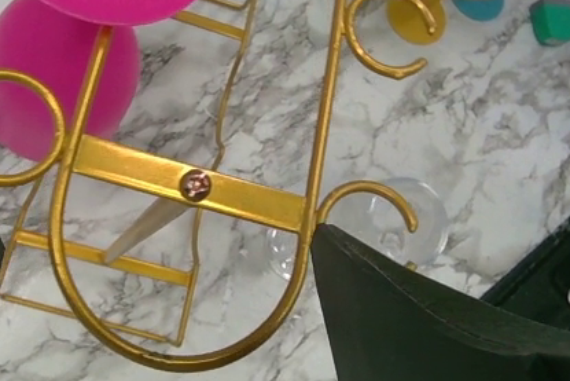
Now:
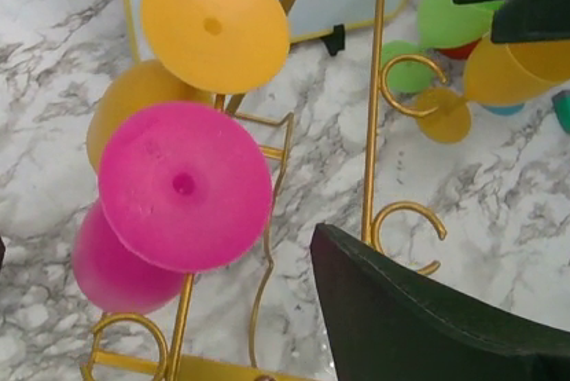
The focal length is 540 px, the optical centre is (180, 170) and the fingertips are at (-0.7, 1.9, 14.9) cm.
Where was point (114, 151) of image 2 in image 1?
out of view
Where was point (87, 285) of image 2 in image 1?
[4, 133]
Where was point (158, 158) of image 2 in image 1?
out of view
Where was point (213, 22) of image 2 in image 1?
out of view
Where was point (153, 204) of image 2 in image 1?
out of view
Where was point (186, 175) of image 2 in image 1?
out of view
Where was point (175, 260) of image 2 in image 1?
[86, 6]
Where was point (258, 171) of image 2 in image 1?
out of view
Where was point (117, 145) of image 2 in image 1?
out of view
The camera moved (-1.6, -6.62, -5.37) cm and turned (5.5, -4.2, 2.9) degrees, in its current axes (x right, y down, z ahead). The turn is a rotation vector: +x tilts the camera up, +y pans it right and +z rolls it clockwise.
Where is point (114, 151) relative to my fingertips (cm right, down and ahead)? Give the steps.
Same point in image 1: out of view, so can't triangulate
Depth by eye ≈ 22.6 cm
Right of the camera = (x - centre x) * depth / focal length = (114 - 180) * 22.6 / 540 = -2.8 cm
Down from the camera = (y - centre y) * depth / focal length = (151 - 170) * 22.6 / 540 = -0.8 cm
Offset = (right, down, depth) - fingertips = (-2.8, -0.8, 22.6) - (-0.7, 1.9, 14.9) = (-2.1, -2.7, 7.7) cm
Between the fingers? no
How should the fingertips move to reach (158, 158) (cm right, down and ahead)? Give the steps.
Same point in image 1: out of view, so can't triangulate
Depth by eye ≈ 23.0 cm
Right of the camera = (x - centre x) * depth / focal length = (158 - 180) * 23.0 / 540 = -0.9 cm
Down from the camera = (y - centre y) * depth / focal length = (158 - 170) * 23.0 / 540 = -0.5 cm
Offset = (right, down, depth) - fingertips = (-0.9, -0.5, 23.0) - (-0.7, 1.9, 14.9) = (-0.2, -2.4, 8.1) cm
Between the fingers? no
